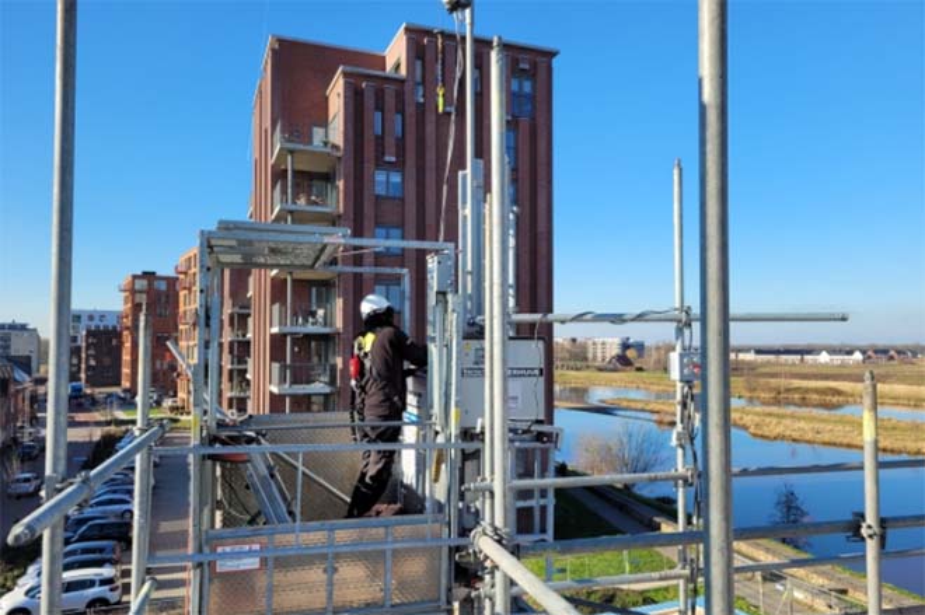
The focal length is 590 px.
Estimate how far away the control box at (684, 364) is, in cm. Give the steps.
Edge pixels: (685, 350), (685, 382)
Real size ≈ 22.0 cm
Apparent size = 382 − 350 = 32 px
Depth = focal length × real size / apparent size = 590 × 22.0 / 32 = 405.6 cm
